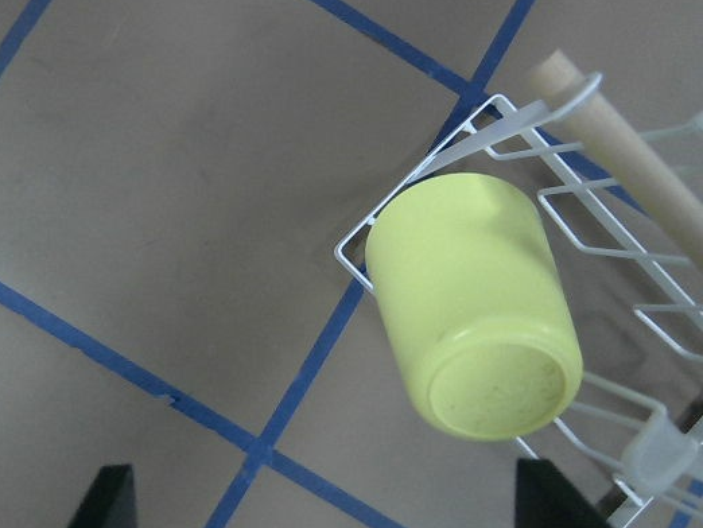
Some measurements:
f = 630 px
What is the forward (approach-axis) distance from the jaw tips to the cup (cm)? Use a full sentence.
Moving straight along its axis, the tool tip reaches the level of the cup after 6.2 centimeters.
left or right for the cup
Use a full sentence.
The cup lies to the gripper's right.
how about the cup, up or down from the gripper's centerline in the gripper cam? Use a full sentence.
For the jaws to point directly at the cup, the camera frame direction is up.
